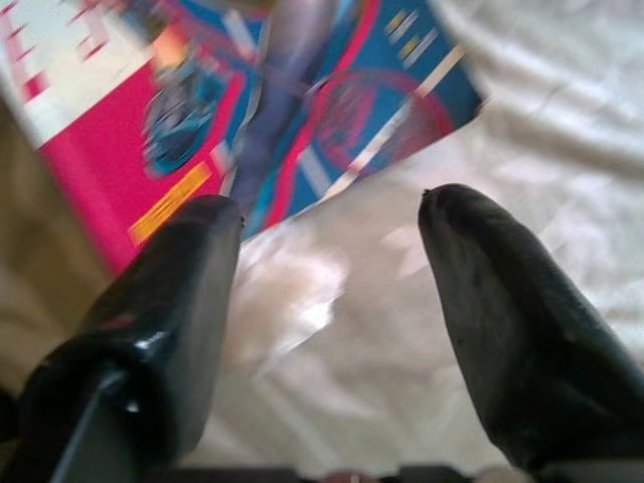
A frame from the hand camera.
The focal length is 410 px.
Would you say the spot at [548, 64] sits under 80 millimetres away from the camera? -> no
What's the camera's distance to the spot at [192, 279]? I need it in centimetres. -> 6.3 centimetres
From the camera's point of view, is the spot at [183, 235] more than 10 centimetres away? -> no
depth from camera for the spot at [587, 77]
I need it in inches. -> 7.3 inches
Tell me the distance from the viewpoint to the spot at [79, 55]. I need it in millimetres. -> 114 millimetres
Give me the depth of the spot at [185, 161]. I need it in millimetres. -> 121 millimetres
